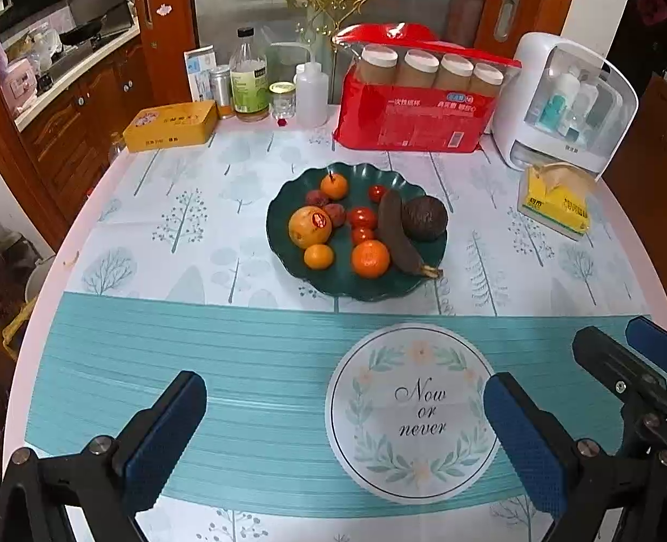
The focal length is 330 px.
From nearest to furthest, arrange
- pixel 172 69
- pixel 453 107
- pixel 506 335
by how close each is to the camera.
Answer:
pixel 506 335, pixel 453 107, pixel 172 69

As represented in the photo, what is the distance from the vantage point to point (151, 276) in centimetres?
39.5

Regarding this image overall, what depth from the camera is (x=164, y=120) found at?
53.9 centimetres

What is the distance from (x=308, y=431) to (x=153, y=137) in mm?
578

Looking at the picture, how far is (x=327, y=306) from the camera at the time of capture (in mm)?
386

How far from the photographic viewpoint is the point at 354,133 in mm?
536

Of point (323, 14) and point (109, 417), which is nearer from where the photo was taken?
point (109, 417)

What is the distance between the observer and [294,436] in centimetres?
30.0

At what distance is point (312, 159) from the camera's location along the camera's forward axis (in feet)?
1.790

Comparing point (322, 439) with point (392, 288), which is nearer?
point (322, 439)

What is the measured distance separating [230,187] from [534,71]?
0.553 metres

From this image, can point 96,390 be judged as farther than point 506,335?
No

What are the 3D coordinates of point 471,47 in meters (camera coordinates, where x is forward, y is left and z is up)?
(0.559, -0.297, 0.490)

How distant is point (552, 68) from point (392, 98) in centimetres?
35.8

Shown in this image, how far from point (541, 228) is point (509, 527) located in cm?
46.5

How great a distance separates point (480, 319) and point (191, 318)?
0.354 metres

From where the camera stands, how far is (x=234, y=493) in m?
0.261

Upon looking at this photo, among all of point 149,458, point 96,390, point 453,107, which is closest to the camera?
point 149,458

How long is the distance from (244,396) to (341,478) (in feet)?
0.424

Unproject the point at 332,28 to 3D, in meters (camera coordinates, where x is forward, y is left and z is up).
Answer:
(0.554, 0.004, 0.500)

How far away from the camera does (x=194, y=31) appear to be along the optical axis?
0.519 m

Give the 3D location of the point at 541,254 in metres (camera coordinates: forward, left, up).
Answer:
(0.457, -0.332, 0.029)

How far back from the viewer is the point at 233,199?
1.573 feet
